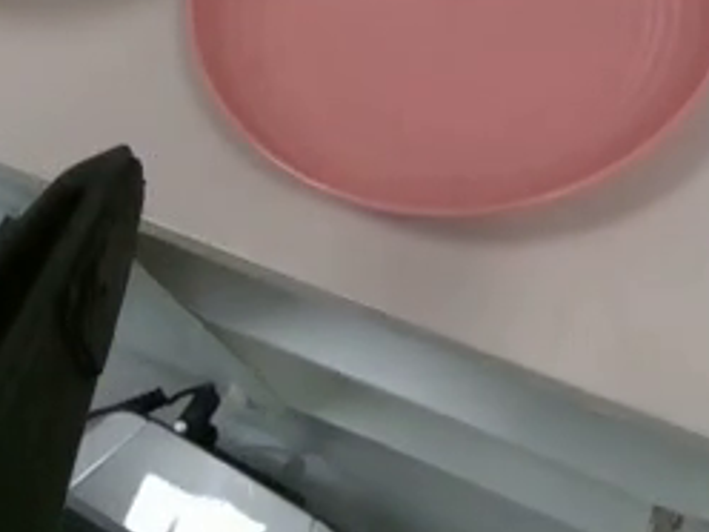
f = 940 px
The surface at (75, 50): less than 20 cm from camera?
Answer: nope
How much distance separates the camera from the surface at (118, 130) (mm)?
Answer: around 298 mm
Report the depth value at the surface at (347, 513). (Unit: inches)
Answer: around 39.2 in
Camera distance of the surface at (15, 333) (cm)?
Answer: around 9.2 cm
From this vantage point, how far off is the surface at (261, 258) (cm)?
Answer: around 27.5 cm
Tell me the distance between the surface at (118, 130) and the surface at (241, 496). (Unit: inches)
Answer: around 22.9 in
